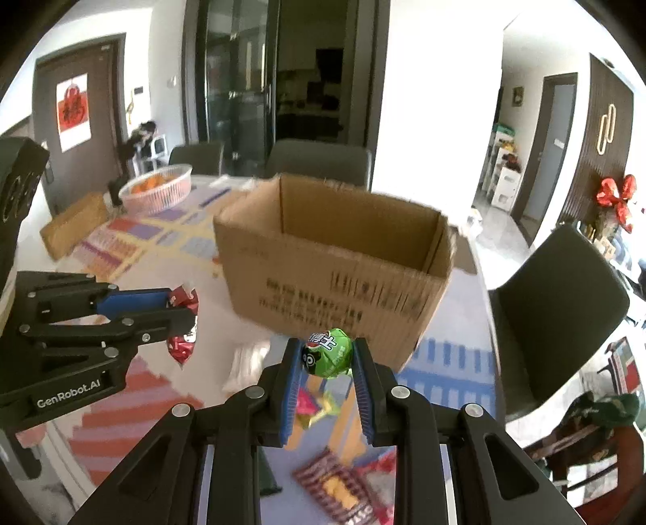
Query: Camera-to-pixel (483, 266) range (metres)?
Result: 1.714 m
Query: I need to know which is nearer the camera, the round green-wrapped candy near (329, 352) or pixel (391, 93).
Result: the round green-wrapped candy near (329, 352)
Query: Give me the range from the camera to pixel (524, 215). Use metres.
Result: 2.583 m
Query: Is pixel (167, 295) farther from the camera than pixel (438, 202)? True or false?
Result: false
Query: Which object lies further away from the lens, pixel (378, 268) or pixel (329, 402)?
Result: pixel (329, 402)
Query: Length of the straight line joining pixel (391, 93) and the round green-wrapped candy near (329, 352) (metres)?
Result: 1.363 m
